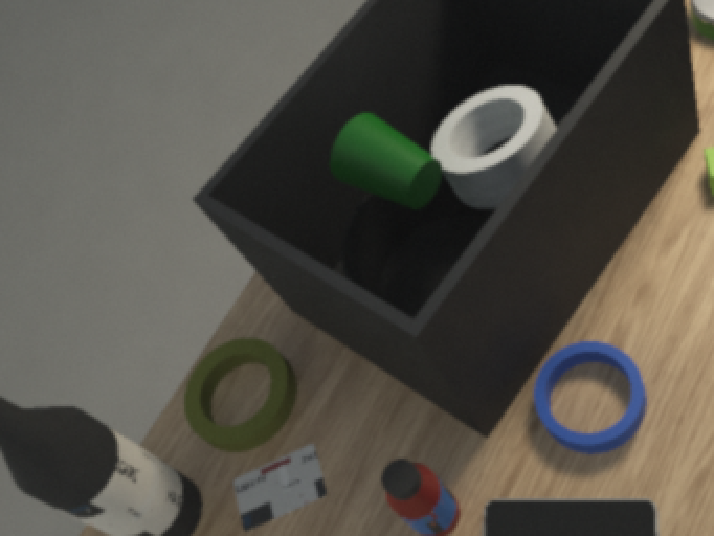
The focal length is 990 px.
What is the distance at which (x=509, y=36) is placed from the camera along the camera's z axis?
105.0 cm

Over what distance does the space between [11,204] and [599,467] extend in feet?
5.55

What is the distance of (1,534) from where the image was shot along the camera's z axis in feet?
5.91

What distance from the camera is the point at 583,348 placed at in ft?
2.91

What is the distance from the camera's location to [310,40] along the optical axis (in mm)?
2144

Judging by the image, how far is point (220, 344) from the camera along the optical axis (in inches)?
41.72

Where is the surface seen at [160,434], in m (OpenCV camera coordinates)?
(-0.198, 0.167, 1.032)

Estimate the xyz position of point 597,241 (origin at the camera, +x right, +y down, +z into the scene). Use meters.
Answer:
(0.223, -0.024, 0.901)

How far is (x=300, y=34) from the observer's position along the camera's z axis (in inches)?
85.24

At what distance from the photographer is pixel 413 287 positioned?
1.00 meters

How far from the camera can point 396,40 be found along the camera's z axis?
961 mm

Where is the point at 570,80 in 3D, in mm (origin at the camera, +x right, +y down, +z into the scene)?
(230, -202, 1043)

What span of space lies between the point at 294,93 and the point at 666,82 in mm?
337

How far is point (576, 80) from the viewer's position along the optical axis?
1034 millimetres
